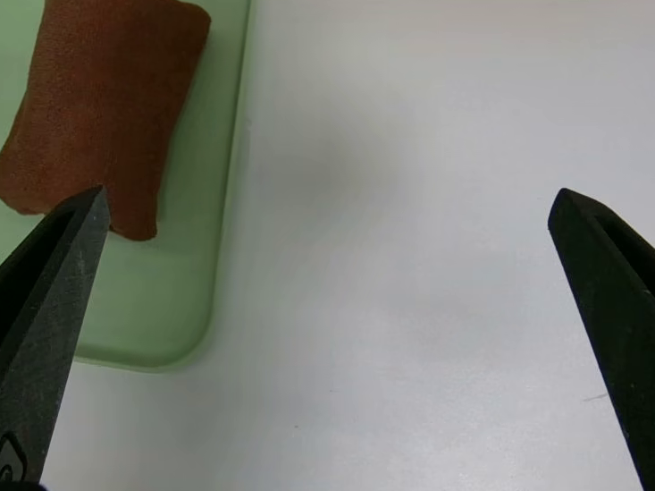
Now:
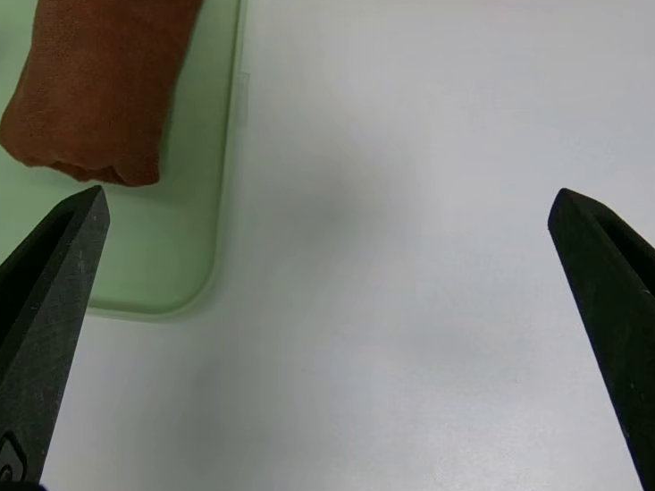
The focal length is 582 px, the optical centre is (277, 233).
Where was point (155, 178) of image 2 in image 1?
[152, 233]
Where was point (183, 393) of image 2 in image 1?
[177, 445]
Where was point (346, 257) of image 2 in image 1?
[344, 315]
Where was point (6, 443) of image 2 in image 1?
on the gripper
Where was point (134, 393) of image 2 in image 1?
[127, 442]
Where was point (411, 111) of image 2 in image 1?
[416, 167]
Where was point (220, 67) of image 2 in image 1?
[221, 112]
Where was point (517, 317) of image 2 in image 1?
[514, 383]
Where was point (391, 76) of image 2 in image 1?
[397, 130]
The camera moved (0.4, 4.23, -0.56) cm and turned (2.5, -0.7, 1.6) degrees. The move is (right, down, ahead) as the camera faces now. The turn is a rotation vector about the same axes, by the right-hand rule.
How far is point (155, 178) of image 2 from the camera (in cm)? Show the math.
Same point in image 1: (152, 233)
Lens distortion: small
Without the rotation = (152, 233) rotated by (-2.5, 0.7, -1.6) degrees = (160, 262)
Shift in y = 262 − 178 = 84 px
Pixels from centre = 262 − 233 = 29 px
Depth = (focal length × move down − pixels from centre × move ahead) / shift = (582 × 4.23 − 29 × (-0.56)) / 84 = (2461.86 − (-16.24)) / 84 = 2478.1 / 84 = 29.5 cm
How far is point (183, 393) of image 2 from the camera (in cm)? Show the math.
Same point in image 1: (177, 445)
Lens distortion: small
Without the rotation = (177, 445) rotated by (-2.5, 0.7, -1.6) degrees = (189, 476)
Shift in y = 476 − 393 = 83 px
Pixels from centre = 476 − 233 = 243 px
Depth = (focal length × move down − pixels from centre × move ahead) / shift = (582 × 4.23 − 243 × (-0.56)) / 83 = (2461.86 − (-136.08)) / 83 = 2597.94 / 83 = 31.3 cm
